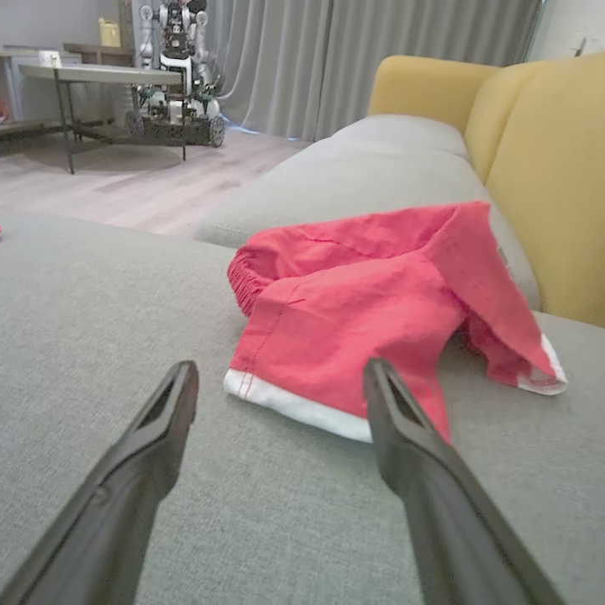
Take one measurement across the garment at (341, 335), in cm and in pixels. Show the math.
True size ≈ 19.3 cm
Endpoints: (236, 351), (528, 308)
Size in pixels = √((528 − 236)² + (351 − 308)²) = 295 px
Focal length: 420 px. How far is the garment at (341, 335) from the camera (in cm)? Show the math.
Depth = focal length × true size / size in pixels = 420 × 19.3 / 295 = 27.5 cm
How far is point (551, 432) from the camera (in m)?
0.26
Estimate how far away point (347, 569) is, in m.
0.18
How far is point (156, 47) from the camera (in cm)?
260.3
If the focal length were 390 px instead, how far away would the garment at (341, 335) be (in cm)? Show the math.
Depth = focal length × true size / size in pixels = 390 × 19.3 / 295 = 25.5 cm
